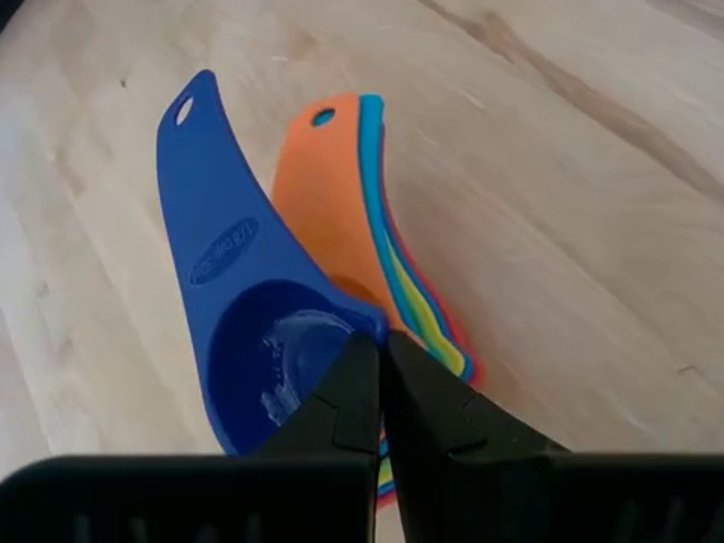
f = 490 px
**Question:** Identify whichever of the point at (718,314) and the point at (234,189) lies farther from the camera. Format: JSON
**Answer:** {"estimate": "point at (718,314)"}

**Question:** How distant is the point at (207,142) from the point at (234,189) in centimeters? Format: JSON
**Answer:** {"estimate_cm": 2.2}

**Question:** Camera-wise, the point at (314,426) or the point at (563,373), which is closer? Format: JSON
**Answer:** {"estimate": "point at (314,426)"}

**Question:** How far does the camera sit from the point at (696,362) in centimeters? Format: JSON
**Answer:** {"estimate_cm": 16.6}

